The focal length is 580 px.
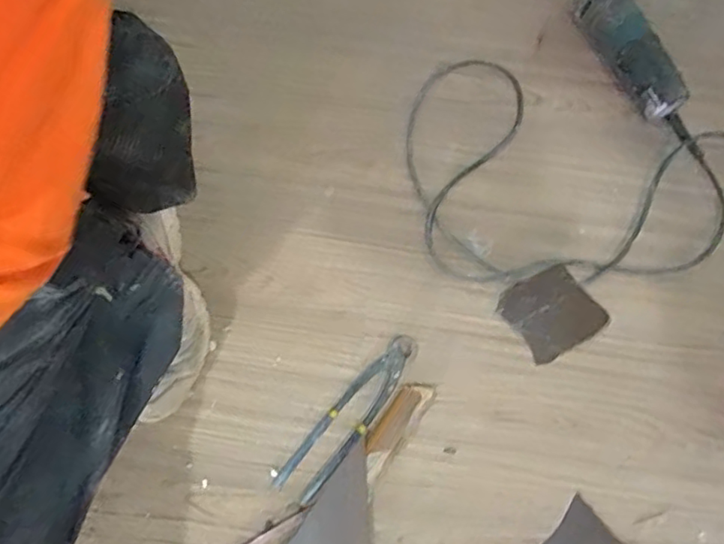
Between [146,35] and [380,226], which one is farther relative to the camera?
[380,226]

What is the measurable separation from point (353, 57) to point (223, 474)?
1.921 feet

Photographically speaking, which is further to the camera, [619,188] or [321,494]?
[619,188]

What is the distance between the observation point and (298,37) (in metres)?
0.848

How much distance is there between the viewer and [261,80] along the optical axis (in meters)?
0.815

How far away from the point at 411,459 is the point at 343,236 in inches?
11.24

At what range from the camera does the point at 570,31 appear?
33.00 inches

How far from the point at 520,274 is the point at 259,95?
42.7 centimetres

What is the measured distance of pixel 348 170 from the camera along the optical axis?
2.535 ft

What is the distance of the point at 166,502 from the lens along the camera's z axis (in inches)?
25.95

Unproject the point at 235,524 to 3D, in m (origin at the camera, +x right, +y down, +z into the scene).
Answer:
(-0.142, 0.282, 0.653)

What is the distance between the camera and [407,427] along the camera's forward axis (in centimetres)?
68.3

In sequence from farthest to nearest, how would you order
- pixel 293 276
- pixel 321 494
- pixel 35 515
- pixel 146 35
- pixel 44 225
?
pixel 293 276
pixel 321 494
pixel 146 35
pixel 35 515
pixel 44 225

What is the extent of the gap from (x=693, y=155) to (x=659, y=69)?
12.4 cm

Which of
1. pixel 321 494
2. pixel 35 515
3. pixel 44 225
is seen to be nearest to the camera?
pixel 44 225

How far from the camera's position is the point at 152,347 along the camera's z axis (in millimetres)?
555

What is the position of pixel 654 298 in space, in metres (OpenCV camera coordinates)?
(0.372, 0.034, 0.738)

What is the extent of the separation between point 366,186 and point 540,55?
0.324 meters

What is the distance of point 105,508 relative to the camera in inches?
25.70

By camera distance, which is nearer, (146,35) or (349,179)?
(146,35)

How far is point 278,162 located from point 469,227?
0.264 metres

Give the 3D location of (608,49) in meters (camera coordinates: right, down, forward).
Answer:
(0.336, -0.304, 0.793)

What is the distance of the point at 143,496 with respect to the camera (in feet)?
2.166
